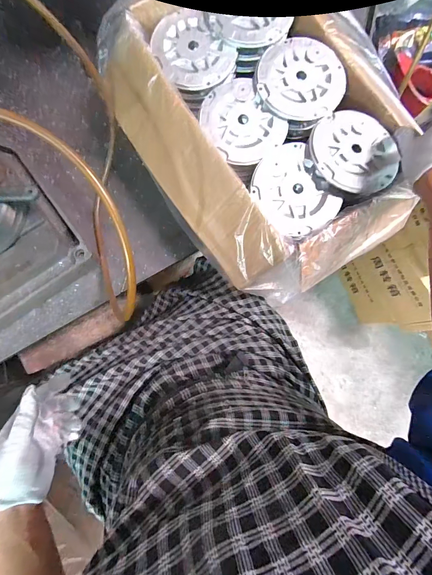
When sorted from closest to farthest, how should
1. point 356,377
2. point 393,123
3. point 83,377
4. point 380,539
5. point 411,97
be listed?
point 380,539 < point 393,123 < point 83,377 < point 411,97 < point 356,377

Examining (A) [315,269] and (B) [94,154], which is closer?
(A) [315,269]

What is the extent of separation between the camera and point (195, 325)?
0.596m

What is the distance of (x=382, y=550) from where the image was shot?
0.158m

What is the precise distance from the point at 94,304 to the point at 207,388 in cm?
31.0

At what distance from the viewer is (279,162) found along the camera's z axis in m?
0.454

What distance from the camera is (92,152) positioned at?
0.630 m

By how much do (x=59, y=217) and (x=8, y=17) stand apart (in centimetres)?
47.7

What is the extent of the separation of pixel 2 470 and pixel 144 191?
504mm

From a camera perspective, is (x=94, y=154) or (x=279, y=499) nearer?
(x=279, y=499)

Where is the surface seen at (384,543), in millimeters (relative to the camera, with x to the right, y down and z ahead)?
(90, 136, 160)

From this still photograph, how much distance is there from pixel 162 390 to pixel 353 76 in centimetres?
58.3

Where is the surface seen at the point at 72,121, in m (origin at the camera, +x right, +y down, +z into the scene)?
(-0.304, -0.353, 0.639)

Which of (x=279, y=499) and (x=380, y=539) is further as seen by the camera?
(x=279, y=499)

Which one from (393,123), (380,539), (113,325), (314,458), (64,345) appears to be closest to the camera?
(380,539)

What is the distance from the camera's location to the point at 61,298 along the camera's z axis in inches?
23.31

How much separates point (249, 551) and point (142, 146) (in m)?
0.524

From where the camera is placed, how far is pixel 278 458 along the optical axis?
0.789ft

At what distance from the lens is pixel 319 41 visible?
0.474 meters

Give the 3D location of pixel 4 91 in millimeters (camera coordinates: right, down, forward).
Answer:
(-442, -412, 632)

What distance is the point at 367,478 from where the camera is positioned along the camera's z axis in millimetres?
188

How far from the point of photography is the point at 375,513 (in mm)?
173

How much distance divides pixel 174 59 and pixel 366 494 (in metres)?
0.583
